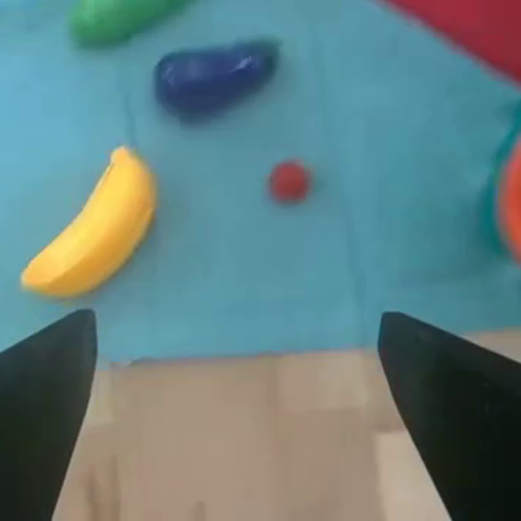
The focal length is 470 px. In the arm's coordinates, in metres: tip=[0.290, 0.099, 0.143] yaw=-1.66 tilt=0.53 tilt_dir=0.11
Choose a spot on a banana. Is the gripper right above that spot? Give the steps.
Banana: at (96, 225)
Where the gripper would land: (252, 336)
Gap right in the picture ~ -0.079 m
Gap up in the picture ~ 0.057 m
Picture right, in the arm's axes = (cos(yaw), sin(yaw)) = (cos(-1.66), sin(-1.66)) = (-0.089, -0.996)
Picture up, in the arm's axes = (-sin(yaw), cos(yaw)) = (0.996, -0.089)
Move = gap right * picture right + gap up * picture up = -0.079 * (-0.089, -0.996) + 0.057 * (0.996, -0.089) = (0.064, 0.074) m
Target = tip + move = (0.290, 0.099) + (0.064, 0.074) = (0.354, 0.173) m
Length of the move = sqrt(0.064**2 + 0.074**2) = 0.098 m
Lined up (within 0.02 m)? 0.098 >= 0.02, so no
